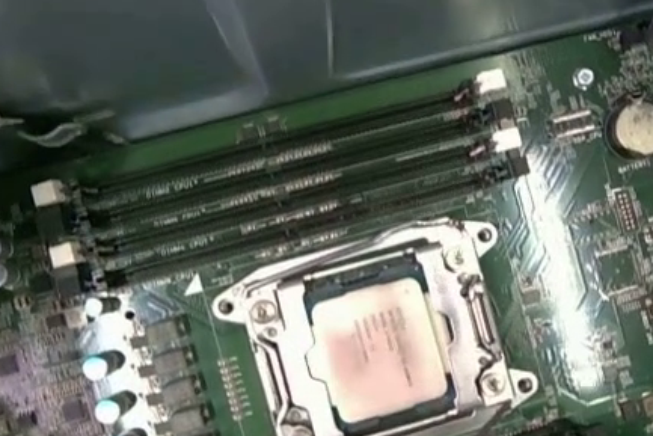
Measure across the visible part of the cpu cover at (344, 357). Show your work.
True span: about 8.2 cm
Edge pixels: (263, 380), (492, 316)
Span in the image = sqrt((492 - 263)^2 + (380 - 316)^2) = 238 px
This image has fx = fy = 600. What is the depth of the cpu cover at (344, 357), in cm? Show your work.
Distance = focal length * true span / span in the image = 600 * 8.2 / 238 = 20.7 cm
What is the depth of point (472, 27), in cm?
19.2
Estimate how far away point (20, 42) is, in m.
0.130
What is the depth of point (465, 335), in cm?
20.8
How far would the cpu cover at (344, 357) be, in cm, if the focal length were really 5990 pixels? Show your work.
Distance = focal length * true span / span in the image = 5990 * 8.2 / 238 = 206.4 cm
